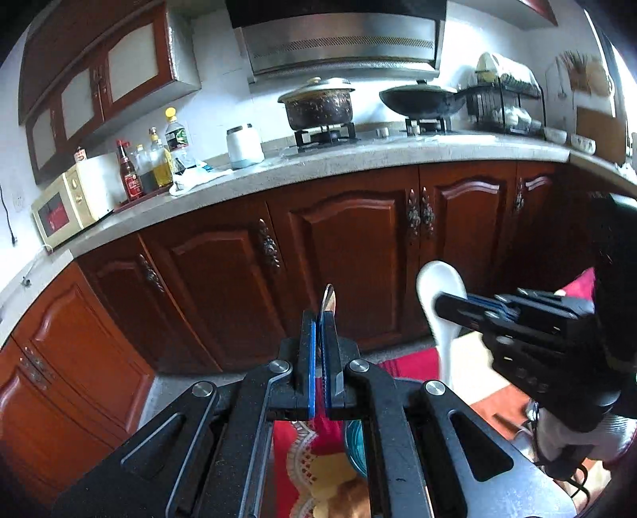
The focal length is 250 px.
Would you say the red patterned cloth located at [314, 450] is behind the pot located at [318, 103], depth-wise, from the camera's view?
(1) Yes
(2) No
2
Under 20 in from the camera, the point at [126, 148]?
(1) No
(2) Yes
1
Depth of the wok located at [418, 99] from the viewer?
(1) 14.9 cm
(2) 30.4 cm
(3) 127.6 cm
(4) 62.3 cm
4
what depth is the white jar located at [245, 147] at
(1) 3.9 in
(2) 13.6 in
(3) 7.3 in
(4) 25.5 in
4
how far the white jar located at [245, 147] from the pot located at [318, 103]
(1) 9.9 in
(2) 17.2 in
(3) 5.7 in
1
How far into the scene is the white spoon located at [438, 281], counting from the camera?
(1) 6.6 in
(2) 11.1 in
1
